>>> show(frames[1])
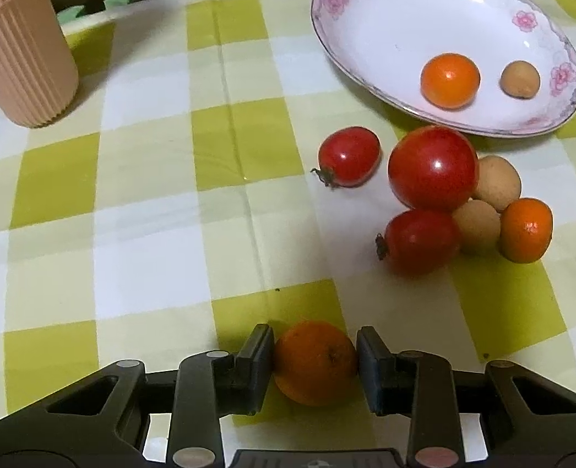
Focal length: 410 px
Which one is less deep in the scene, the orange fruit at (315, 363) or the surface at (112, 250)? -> the orange fruit at (315, 363)
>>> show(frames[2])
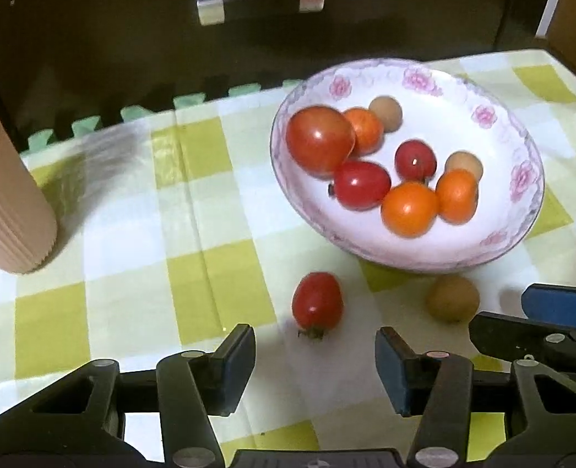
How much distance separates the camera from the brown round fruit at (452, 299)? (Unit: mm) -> 202 millimetres
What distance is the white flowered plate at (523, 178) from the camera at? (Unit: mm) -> 237 millimetres
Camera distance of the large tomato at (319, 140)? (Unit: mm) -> 230 millimetres
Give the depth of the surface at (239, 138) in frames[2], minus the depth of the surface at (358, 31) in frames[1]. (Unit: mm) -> 50 millimetres
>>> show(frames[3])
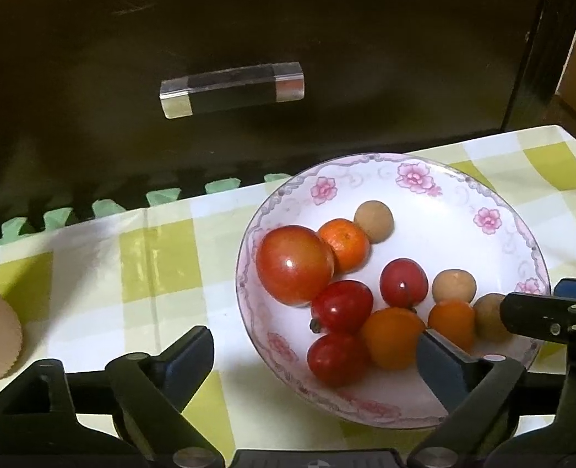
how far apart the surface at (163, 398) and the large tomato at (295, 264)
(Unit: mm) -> 128 millimetres
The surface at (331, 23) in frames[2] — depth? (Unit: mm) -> 290 millimetres
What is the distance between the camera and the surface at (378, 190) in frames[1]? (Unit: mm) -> 199 millimetres
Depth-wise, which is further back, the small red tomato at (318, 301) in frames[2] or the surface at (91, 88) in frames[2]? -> the surface at (91, 88) in frames[2]
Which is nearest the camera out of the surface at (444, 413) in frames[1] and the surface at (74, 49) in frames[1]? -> the surface at (444, 413) in frames[1]
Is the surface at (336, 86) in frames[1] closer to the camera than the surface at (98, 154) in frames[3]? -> yes
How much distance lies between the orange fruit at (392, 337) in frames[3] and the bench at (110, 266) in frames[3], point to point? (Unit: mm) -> 186 millimetres
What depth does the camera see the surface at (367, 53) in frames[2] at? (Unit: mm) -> 318 millimetres
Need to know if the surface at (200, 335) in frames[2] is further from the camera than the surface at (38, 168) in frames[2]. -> no
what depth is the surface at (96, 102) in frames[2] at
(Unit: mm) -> 297 millimetres
